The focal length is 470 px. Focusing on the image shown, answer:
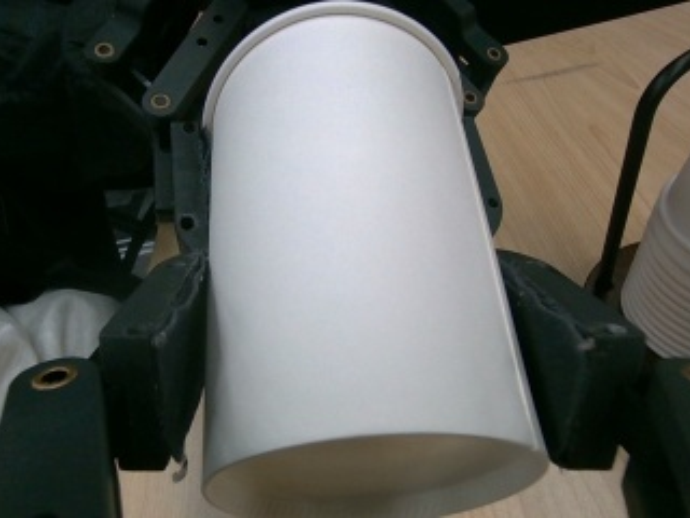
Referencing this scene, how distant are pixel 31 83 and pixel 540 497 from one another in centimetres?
33.4

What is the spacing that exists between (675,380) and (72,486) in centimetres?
7.4

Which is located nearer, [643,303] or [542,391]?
[542,391]

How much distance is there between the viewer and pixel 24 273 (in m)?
0.319

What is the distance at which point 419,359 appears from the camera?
0.209ft

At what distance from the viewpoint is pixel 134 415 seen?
64 mm

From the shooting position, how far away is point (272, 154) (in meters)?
0.082

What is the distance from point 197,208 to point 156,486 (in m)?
0.177

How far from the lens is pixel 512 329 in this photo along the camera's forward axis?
7.6 centimetres

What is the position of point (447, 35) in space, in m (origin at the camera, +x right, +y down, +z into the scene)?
(0.035, -0.076, 0.162)

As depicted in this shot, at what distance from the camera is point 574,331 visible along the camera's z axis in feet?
0.223

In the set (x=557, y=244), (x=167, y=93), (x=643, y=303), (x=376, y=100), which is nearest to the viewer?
(x=376, y=100)

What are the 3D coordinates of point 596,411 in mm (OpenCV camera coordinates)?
(35, 21, 69)

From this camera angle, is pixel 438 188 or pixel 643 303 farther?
pixel 643 303

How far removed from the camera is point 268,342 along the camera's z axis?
6.7 cm

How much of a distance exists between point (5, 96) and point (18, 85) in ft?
0.035

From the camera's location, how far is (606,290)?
253mm

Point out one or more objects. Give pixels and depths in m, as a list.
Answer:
- cup (361,268): 0.069 m
